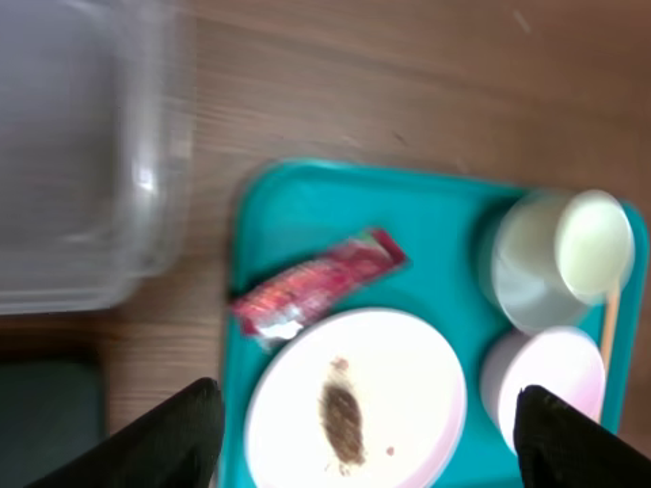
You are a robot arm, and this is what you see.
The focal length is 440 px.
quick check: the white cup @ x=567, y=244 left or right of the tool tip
Right
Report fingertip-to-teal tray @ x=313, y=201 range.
About 26 cm
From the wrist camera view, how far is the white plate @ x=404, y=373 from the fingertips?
About 30 cm
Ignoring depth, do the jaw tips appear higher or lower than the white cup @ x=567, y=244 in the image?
Lower
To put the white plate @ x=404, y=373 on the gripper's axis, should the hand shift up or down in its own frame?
Down
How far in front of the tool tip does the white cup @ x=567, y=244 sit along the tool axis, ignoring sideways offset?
About 22 cm
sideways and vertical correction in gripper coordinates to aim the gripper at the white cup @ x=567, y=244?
14 cm right and 7 cm down
